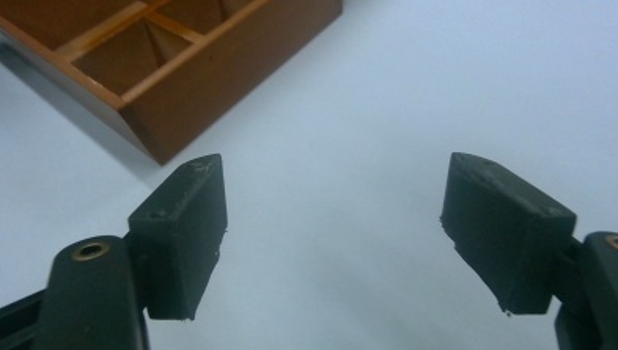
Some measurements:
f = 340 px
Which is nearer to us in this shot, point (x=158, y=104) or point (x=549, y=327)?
Point (x=549, y=327)
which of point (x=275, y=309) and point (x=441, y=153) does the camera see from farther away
Point (x=441, y=153)
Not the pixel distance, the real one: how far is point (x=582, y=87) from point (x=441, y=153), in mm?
104 millimetres
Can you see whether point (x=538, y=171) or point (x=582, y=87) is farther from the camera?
Point (x=582, y=87)
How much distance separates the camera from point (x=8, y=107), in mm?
266 millimetres
